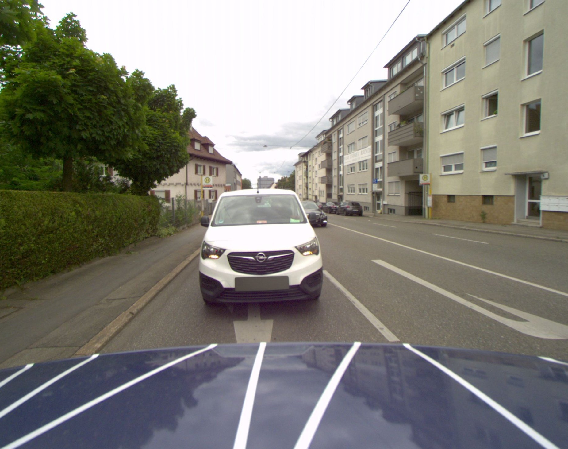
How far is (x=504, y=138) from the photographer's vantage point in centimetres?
1507

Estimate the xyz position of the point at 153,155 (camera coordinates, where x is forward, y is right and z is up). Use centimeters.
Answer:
(886, -439, 232)

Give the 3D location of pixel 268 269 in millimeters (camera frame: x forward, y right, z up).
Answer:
(3535, -216, -546)

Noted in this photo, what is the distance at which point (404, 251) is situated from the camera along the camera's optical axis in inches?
344

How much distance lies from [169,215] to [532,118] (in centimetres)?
1855

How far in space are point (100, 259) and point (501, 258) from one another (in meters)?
10.3

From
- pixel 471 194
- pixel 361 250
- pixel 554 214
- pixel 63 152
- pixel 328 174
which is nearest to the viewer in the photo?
pixel 63 152

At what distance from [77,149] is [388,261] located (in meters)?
7.59

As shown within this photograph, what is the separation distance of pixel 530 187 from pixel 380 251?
10979 mm

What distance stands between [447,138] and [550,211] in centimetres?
797

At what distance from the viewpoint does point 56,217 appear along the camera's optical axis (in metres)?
4.84

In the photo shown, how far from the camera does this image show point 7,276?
3.96 meters

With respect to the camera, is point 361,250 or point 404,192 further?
point 404,192

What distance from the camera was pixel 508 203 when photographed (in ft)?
50.0

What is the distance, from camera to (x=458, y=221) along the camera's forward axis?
18.8 meters

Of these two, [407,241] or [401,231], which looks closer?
[407,241]

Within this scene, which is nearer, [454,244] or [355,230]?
[454,244]

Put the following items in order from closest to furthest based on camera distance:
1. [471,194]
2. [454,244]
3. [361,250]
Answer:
[361,250] → [454,244] → [471,194]

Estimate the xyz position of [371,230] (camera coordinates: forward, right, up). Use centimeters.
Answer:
(1470, 439, -25)

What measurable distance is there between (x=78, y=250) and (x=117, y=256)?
2.09 meters

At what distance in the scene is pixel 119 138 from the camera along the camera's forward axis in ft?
18.7

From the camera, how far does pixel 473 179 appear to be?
1728 cm

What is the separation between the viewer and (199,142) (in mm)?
30620
